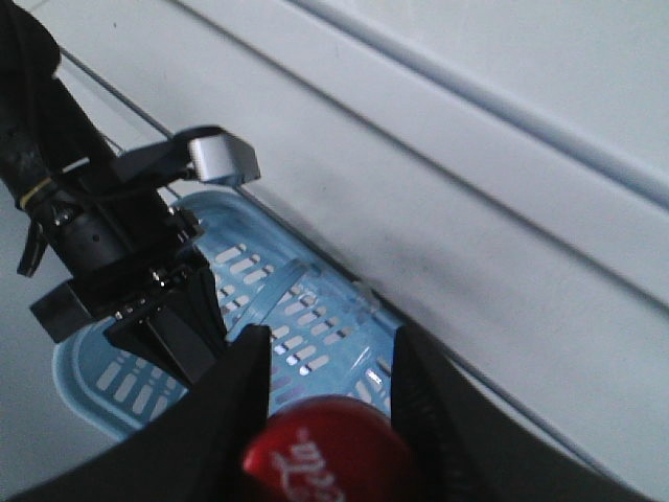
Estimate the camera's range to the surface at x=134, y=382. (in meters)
0.387
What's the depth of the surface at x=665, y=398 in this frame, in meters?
0.413
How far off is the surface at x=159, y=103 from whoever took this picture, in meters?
0.601
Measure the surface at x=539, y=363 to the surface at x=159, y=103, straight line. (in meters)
0.485
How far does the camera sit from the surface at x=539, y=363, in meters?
0.432
